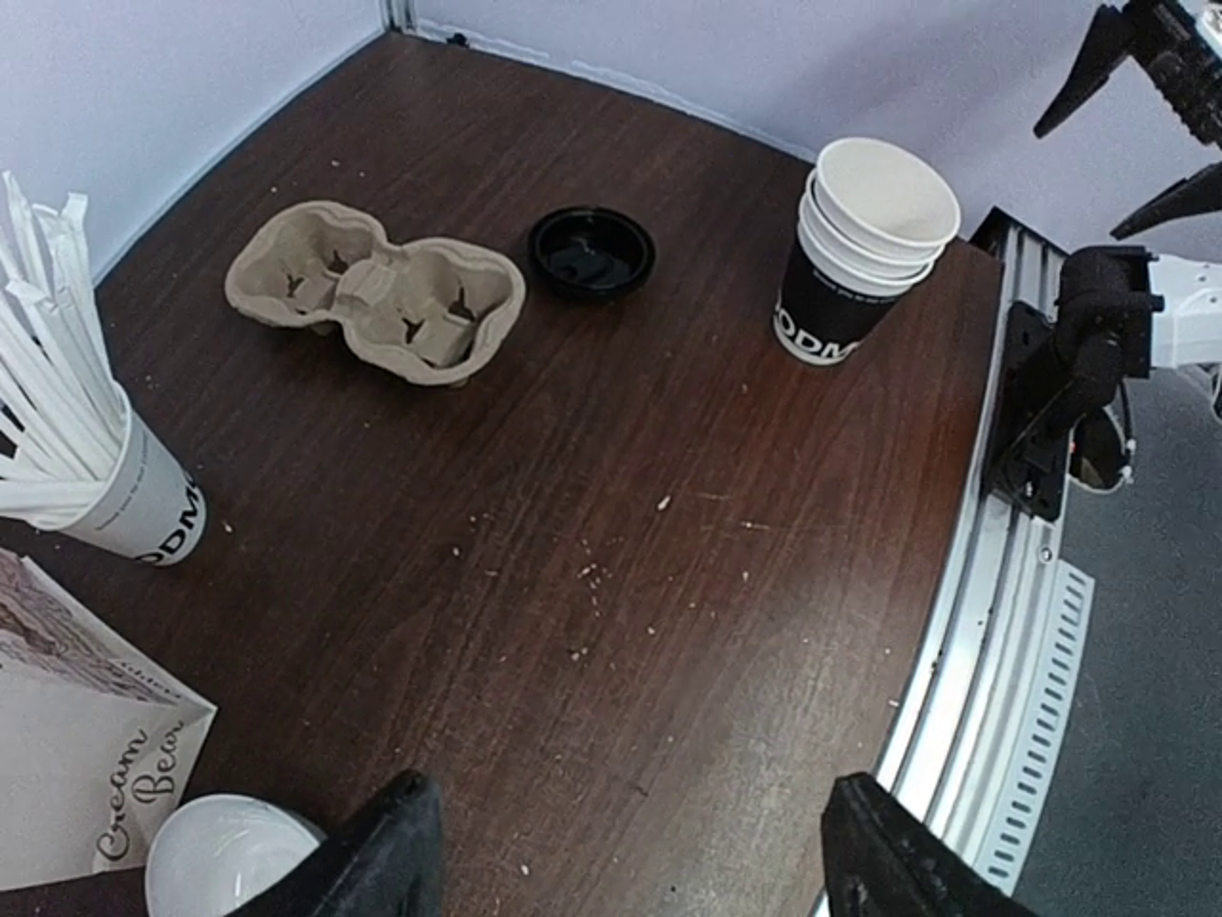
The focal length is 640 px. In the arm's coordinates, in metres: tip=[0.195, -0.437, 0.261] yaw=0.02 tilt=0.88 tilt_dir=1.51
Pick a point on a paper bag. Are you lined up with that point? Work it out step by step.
Paper bag: at (104, 734)
Going straight down, the gripper lands at: (591, 780)
Error right in the image ≈ -0.231 m
Error up in the image ≈ -0.008 m, ignoring height (the point only appears above the landing spot because of the viewpoint)
Image right, in the arm's axes = (cos(yaw), sin(yaw)) = (cos(0.02), sin(0.02)) = (1.000, 0.020)
Image up, in the arm's axes = (-sin(yaw), cos(yaw)) = (-0.020, 1.000)
Move = error right × image right + error up × image up = -0.231 × (1.000, 0.020) + (-0.008) × (-0.020, 1.000) = (-0.231, -0.013) m
Target = tip + move = (0.195, -0.437) + (-0.231, -0.013) = (-0.036, -0.450) m
Distance to move = √((-0.231)² + (-0.013)²) = 0.231 m
Lined up (within 0.02 m)? 0.231 ≥ 0.02, so no
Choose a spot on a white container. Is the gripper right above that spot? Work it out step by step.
White container: at (881, 191)
Going straight down, the gripper lands at: (591, 780)
Error right in the image ≈ 0.165 m
Error up in the image ≈ 0.320 m
Image right, in the arm's axes = (cos(yaw), sin(yaw)) = (cos(0.02), sin(0.02)) = (1.000, 0.020)
Image up, in the arm's axes = (-sin(yaw), cos(yaw)) = (-0.020, 1.000)
Move = error right × image right + error up × image up = 0.165 × (1.000, 0.020) + 0.320 × (-0.020, 1.000) = (0.159, 0.323) m
Target = tip + move = (0.195, -0.437) + (0.159, 0.323) = (0.354, -0.114) m
Distance to move = √(0.159² + 0.323²) = 0.360 m
Lined up (within 0.02 m)? 0.360 ≥ 0.02, so no
